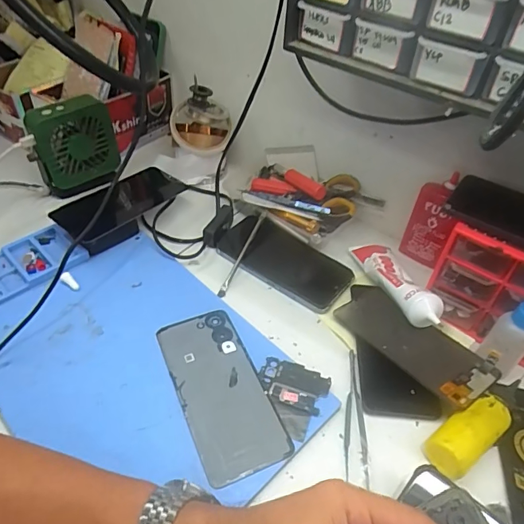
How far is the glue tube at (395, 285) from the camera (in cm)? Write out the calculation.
Edges: (359, 246), (438, 325)
Real span: about 12.2 cm
Span in pixels = sqrt((438 - 359)^2 + (325 - 246)^2) = 112 px
Focal length: about 440 px
Distance = focal length * real span / span in pixels = 440 * 12.2 / 112 = 47.9 cm
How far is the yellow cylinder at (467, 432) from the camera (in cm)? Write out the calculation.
Edges: (435, 467), (501, 401)
Real span: about 7.9 cm
Span in pixels = sqrt((501 - 435)^2 + (467 - 401)^2) = 93 px
Distance = focal length * real span / span in pixels = 440 * 7.9 / 93 = 37.4 cm
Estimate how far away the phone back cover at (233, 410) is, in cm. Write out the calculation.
Edges: (191, 317), (253, 473)
Real span: about 15.2 cm
Span in pixels = sqrt((253 - 191)^2 + (473 - 317)^2) = 168 px
Distance = focal length * real span / span in pixels = 440 * 15.2 / 168 = 39.8 cm
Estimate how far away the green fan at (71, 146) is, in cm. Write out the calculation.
Edges: (60, 101), (89, 189)
Real span: about 12.1 cm
Span in pixels = sqrt((89 - 60)^2 + (189 - 101)^2) = 93 px
Distance = focal length * real span / span in pixels = 440 * 12.1 / 93 = 57.2 cm
